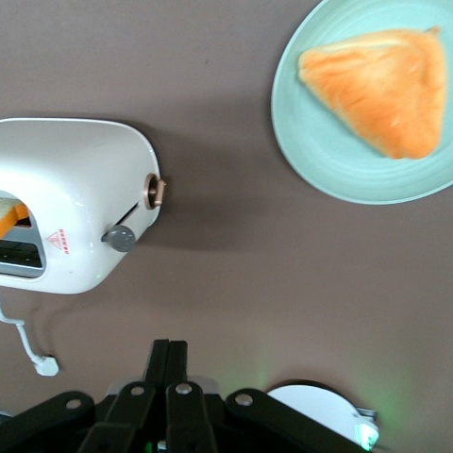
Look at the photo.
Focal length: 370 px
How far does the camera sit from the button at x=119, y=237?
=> about 30.1 cm
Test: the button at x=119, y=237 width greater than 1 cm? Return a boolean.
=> true
